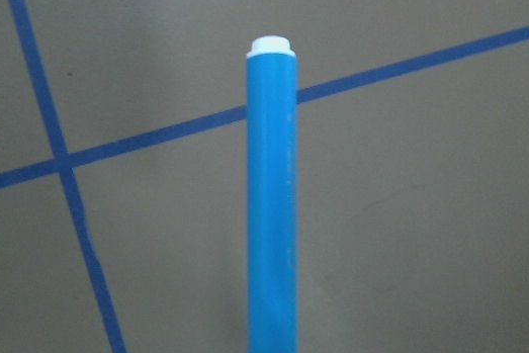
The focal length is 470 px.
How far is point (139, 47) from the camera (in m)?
0.318
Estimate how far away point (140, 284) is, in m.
0.332
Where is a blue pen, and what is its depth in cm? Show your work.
Position in the image: (269, 59)
Edges: (248, 223), (295, 223)
Size in the image = 295 - 248 = 47 px
True size ~ 1.2 cm
Distance from the camera = focal length * true size / size in the image = 470 * 1.2 / 47 = 12.0 cm
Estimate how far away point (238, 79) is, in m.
0.328
